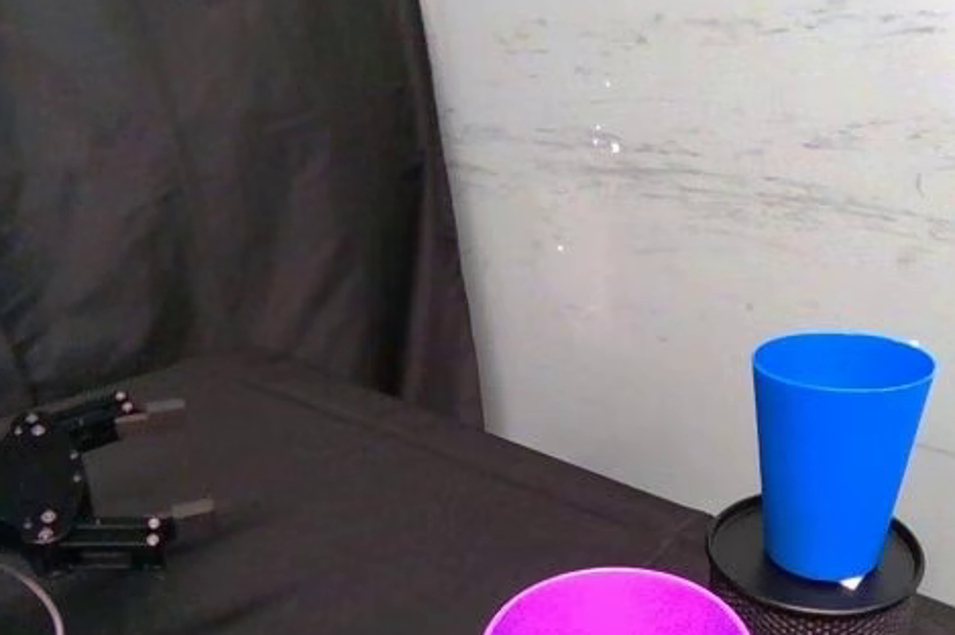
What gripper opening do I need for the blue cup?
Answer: 5.0 cm
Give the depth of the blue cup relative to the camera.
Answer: 26.1 cm
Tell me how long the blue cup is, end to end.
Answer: 9.5 cm
